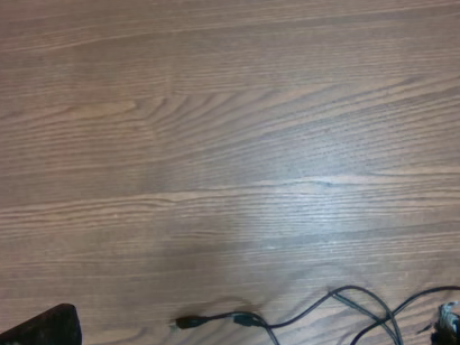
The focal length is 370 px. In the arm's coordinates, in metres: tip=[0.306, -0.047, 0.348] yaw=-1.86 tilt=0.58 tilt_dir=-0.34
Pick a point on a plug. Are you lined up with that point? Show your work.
Plug: pixel (189, 323)
Going straight down, the gripper lands at: (251, 260)
Error right in the image ≈ -0.075 m
Error up in the image ≈ -0.075 m
Image right, in the arm's axes = (cos(yaw), sin(yaw)) = (cos(-1.86), sin(-1.86)) = (-0.285, -0.958)
Image up, in the arm's axes = (-sin(yaw), cos(yaw)) = (0.958, -0.285)
Move = error right · image right + error up · image up = -0.075 · (-0.285, -0.958) + (-0.075) · (0.958, -0.285) = (-0.050, 0.093) m
New position = tip + move = (0.306, -0.047) + (-0.050, 0.093) = (0.256, 0.046) m
Length of the move = √((-0.050)² + 0.093²) = 0.106 m
Lined up (within 0.02 m)? 0.106 ≥ 0.02, so no
